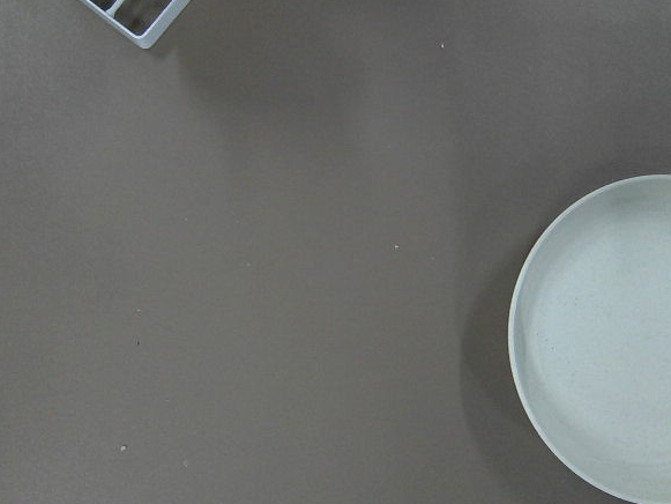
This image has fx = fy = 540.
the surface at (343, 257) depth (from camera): 34.3 centimetres
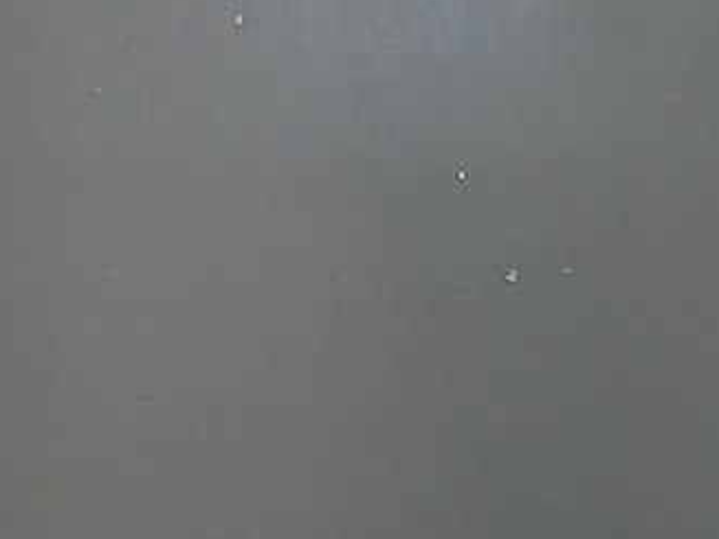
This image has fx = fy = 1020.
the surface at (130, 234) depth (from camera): 38.7 centimetres
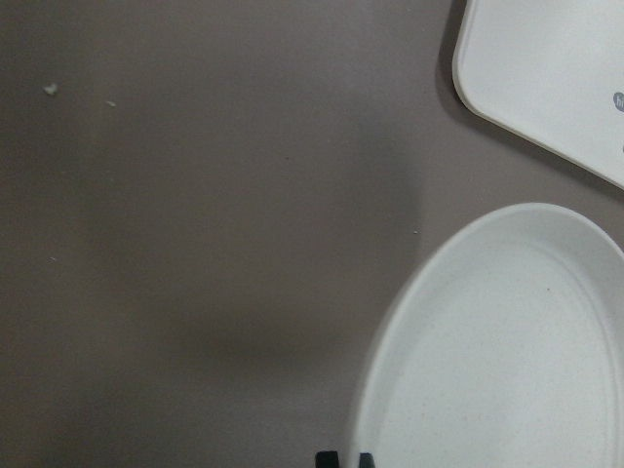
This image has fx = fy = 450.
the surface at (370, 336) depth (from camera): 31.4 centimetres
